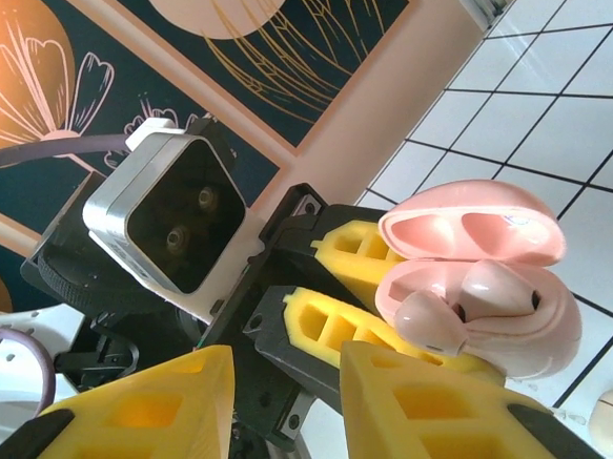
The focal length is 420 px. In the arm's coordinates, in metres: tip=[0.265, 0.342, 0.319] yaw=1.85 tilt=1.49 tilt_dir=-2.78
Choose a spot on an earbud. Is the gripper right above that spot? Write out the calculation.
Earbud: pixel (425, 321)
Where the gripper would land: below the picture
Offset right in the picture ≈ 0.028 m
Offset up in the picture ≈ 0.006 m
Picture right, in the arm's axes = (cos(yaw), sin(yaw)) = (cos(1.85), sin(1.85)) = (-0.276, 0.961)
Picture up, in the arm's axes = (-sin(yaw), cos(yaw)) = (-0.961, -0.276)
Move = offset right × picture right + offset up × picture up = 0.028 × (-0.276, 0.961) + 0.006 × (-0.961, -0.276) = (-0.013, 0.025) m
New position = tip + move = (0.265, 0.342) + (-0.013, 0.025) = (0.252, 0.367) m
Length of the move = √((-0.013)² + 0.025²) = 0.028 m
Lined up (within 0.02 m)? 0.028 ≥ 0.02, so no
